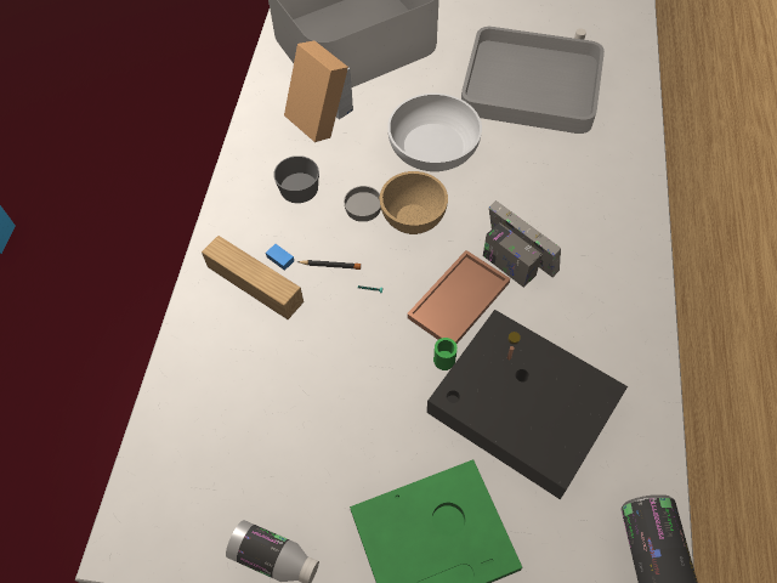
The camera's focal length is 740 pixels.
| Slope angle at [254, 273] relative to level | 0° |
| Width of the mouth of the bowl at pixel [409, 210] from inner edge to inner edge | 9.7 cm |
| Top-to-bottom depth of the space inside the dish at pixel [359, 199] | 1.4 cm |
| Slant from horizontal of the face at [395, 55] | 90° |
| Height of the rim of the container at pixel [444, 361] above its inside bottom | 3.3 cm |
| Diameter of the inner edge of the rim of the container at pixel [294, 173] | 7.0 cm |
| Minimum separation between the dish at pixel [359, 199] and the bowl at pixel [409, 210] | 0.8 cm |
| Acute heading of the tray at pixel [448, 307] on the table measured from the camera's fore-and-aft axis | 41° |
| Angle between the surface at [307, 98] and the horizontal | 69° |
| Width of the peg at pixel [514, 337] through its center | 1.6 cm |
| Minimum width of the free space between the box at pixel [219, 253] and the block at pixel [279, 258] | 2.7 cm |
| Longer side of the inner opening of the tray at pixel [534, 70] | 22.2 cm |
